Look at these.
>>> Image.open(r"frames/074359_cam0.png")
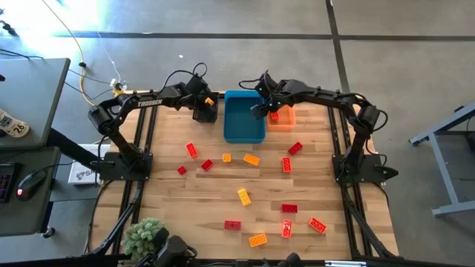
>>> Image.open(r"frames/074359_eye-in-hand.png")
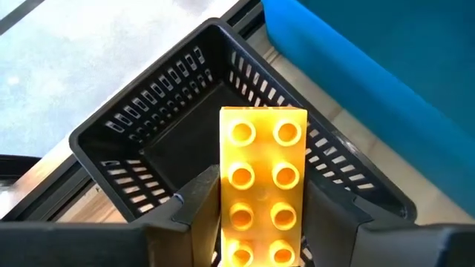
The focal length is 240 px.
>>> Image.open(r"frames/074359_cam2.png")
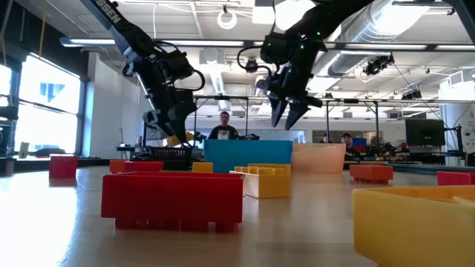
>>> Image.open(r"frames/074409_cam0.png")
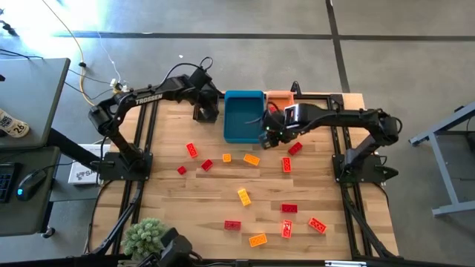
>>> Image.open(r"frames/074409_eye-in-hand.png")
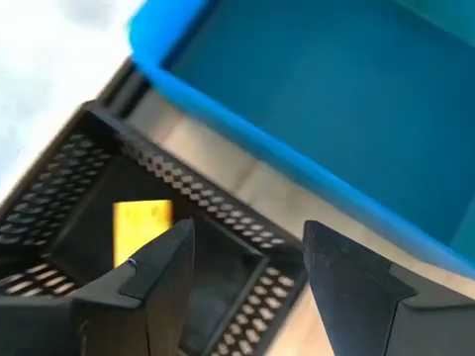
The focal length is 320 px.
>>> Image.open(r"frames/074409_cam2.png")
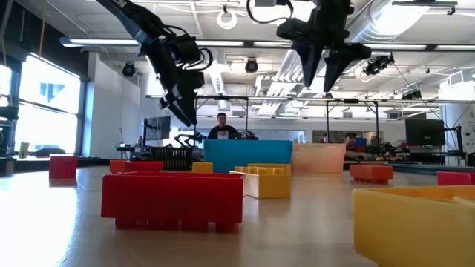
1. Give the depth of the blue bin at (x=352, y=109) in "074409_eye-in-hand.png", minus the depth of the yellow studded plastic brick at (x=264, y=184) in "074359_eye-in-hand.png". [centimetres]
14.7 centimeters
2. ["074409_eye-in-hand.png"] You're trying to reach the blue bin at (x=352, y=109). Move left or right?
Right
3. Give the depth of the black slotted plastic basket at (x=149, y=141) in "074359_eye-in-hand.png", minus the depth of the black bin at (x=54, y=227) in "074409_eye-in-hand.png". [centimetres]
-3.0 centimeters
